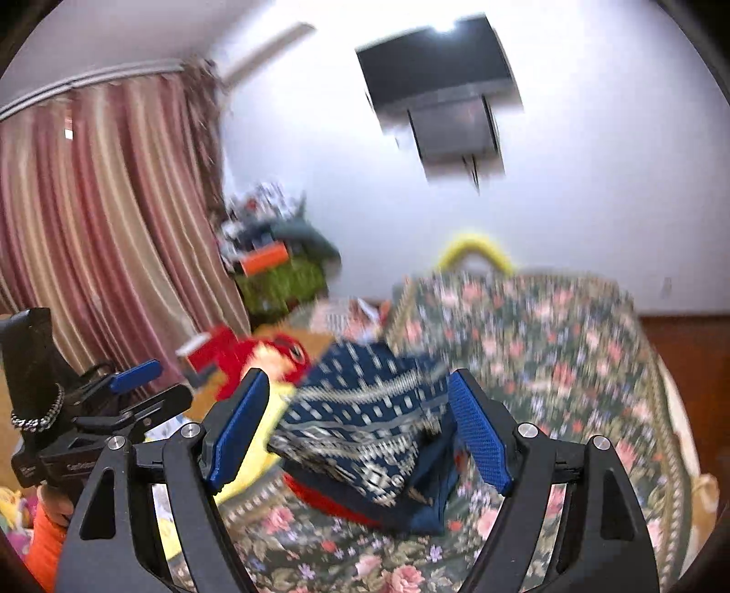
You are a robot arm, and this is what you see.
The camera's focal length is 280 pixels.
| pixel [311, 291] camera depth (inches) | 74.2 |
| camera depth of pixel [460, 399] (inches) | 4.0 |
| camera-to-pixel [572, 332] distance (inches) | 19.1 |
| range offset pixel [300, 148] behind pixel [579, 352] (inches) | 46.6 |
